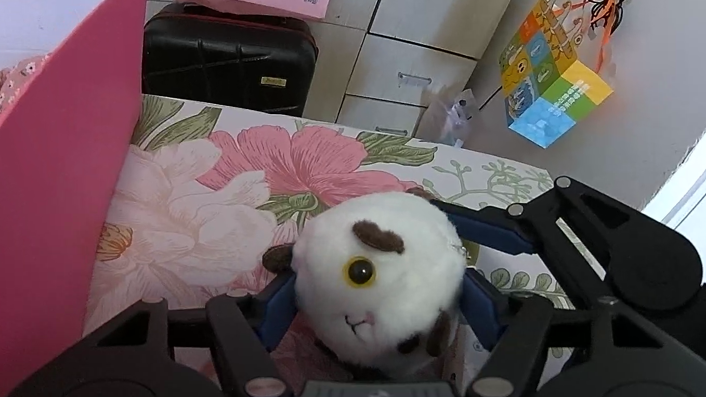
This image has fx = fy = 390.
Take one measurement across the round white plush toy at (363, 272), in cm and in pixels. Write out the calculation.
Actual size ≈ 6.3 cm
Edges: (292, 247), (454, 305)
Size in the image = √((454 − 292)² + (305 − 247)²) = 172 px
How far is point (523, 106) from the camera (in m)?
0.685
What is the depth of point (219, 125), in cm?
25.2
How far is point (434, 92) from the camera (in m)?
1.097
